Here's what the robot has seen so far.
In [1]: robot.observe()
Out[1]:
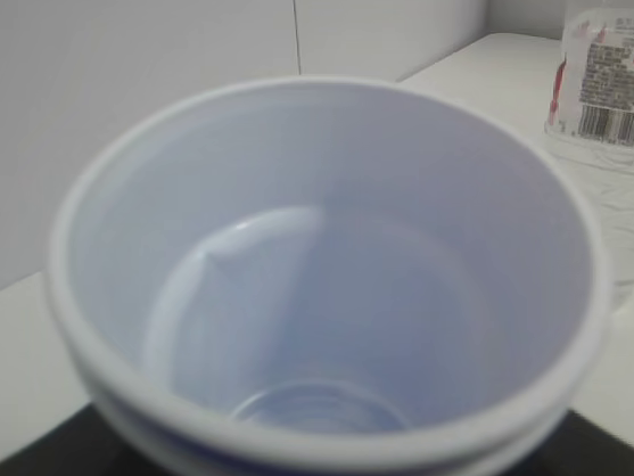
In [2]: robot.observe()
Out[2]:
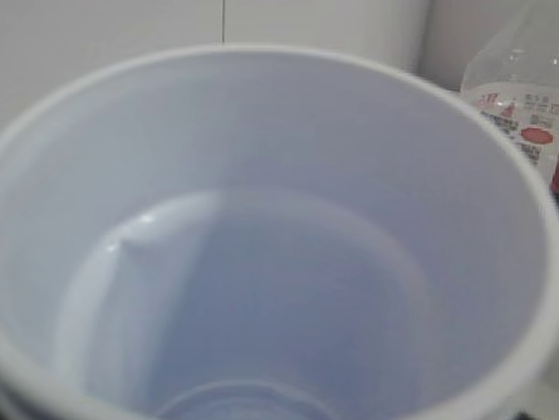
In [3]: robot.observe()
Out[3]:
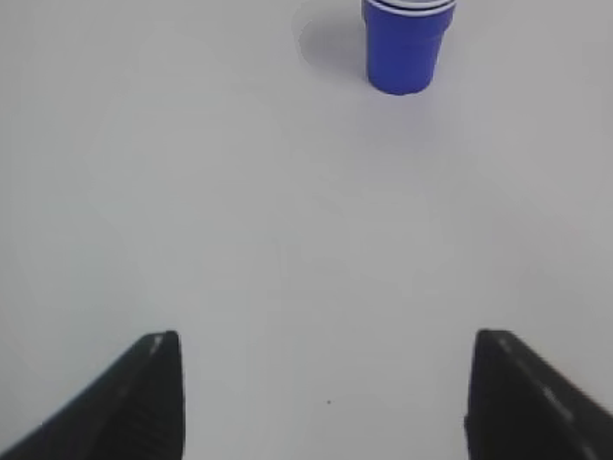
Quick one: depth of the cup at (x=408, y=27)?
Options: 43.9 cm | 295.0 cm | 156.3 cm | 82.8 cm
43.9 cm
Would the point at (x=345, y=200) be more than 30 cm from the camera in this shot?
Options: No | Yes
Yes
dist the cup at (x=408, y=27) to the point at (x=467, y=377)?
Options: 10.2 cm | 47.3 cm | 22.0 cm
22.0 cm
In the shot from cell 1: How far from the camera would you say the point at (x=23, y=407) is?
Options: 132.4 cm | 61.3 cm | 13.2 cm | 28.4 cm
28.4 cm
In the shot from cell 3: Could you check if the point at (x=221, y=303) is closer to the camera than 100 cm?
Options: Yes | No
Yes
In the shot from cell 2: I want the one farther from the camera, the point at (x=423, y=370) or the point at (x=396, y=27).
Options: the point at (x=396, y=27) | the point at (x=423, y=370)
the point at (x=396, y=27)
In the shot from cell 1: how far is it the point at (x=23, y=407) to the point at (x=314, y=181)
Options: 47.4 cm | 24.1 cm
24.1 cm
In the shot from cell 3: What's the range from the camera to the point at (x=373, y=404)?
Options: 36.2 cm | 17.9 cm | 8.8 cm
36.2 cm
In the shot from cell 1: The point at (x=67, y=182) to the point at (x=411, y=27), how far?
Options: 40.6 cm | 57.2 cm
40.6 cm
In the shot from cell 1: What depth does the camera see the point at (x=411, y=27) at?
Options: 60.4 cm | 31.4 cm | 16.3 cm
60.4 cm
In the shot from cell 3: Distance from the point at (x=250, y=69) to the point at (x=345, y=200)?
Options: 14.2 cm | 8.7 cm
14.2 cm
